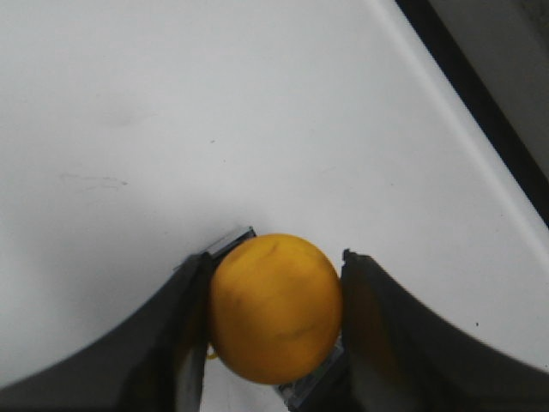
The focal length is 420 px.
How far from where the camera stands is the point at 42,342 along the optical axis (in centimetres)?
16.2

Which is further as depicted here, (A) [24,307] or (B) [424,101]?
(B) [424,101]

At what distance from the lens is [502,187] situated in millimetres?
240

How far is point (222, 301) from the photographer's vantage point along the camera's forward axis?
103 millimetres

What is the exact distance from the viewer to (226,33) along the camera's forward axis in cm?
20.1

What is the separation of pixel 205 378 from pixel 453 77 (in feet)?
0.66

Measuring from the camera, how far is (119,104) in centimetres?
18.1

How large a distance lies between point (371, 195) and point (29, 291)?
15.6 cm

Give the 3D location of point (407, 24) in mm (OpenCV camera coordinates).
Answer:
(73, -90, 233)

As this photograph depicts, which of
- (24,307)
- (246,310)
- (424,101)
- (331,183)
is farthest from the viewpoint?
(424,101)

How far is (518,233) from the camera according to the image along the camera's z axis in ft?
0.79

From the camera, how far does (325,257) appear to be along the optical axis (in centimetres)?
11.6

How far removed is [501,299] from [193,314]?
7.99 inches

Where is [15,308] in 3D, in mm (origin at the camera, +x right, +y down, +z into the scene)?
(-98, 45, 160)

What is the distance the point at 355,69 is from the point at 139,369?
192mm

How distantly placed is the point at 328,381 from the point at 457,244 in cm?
10.8

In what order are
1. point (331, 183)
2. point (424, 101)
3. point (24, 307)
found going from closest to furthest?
point (24, 307) < point (331, 183) < point (424, 101)

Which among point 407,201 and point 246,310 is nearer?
point 246,310

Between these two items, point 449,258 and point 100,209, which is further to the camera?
point 449,258

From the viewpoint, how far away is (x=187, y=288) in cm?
9.1

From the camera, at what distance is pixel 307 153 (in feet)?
0.68

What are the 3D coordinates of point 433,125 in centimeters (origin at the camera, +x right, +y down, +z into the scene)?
(8.6, -3.4, 23.2)

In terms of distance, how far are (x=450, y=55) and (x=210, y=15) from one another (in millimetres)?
134
